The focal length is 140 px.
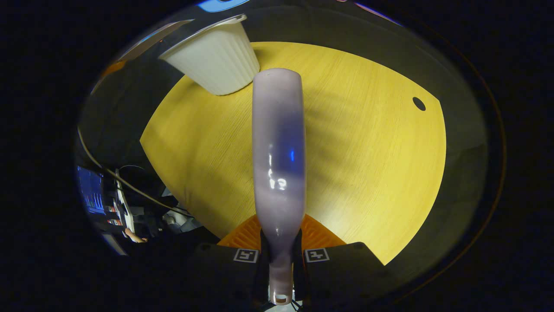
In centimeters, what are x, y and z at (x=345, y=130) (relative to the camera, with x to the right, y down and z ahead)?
(11.1, -5.5, 20.6)

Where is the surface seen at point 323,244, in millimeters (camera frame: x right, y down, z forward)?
(33, 69, 77)

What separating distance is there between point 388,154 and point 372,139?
4.1 cm

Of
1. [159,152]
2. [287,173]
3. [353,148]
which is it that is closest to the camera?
[287,173]

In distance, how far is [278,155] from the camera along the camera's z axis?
0.088m

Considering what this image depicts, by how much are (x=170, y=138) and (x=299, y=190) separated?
0.377 meters

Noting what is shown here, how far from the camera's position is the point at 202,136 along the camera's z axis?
26.5 cm

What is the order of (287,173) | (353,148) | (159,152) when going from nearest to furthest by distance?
(287,173)
(353,148)
(159,152)

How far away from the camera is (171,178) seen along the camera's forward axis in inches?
10.73

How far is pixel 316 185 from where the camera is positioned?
0.202 meters

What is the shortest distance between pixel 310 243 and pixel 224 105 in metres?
0.307

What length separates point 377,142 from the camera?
0.622 ft

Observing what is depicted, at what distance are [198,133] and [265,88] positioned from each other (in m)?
0.248

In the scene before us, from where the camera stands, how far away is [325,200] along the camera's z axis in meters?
0.196

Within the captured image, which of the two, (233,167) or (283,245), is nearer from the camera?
(283,245)

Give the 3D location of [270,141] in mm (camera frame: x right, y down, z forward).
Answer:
(-5, -13, 89)

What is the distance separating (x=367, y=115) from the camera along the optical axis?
7.93 inches

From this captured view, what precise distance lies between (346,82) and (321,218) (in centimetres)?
29.6

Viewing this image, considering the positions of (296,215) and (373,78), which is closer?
(296,215)

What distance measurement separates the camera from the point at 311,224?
0.105 meters

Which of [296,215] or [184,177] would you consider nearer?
[296,215]

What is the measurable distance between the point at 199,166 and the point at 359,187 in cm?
30.3

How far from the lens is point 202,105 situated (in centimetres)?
27.9
